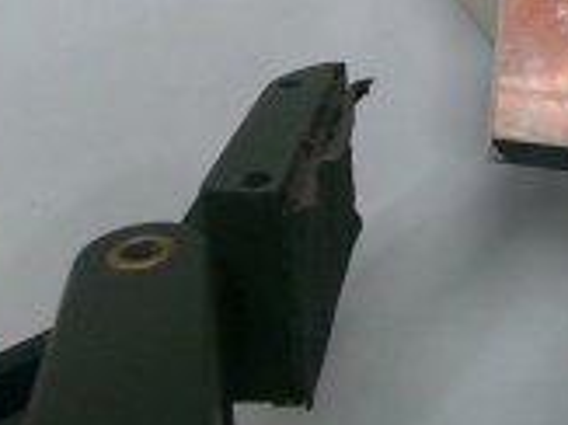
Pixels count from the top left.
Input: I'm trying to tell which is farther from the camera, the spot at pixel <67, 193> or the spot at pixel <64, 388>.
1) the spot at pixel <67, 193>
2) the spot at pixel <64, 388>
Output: 1
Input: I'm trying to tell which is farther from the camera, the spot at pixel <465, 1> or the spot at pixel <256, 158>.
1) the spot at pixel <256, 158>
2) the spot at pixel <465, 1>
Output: 2
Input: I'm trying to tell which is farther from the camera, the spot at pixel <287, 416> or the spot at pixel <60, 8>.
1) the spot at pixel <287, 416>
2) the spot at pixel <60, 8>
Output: 2
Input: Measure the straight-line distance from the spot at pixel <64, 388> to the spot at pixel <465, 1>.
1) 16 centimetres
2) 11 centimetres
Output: 2
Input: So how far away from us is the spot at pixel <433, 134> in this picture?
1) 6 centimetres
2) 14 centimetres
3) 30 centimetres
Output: 2
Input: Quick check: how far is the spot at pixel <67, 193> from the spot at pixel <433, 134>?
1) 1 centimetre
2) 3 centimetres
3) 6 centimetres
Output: 3
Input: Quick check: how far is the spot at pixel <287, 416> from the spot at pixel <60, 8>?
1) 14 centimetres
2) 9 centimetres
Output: 2
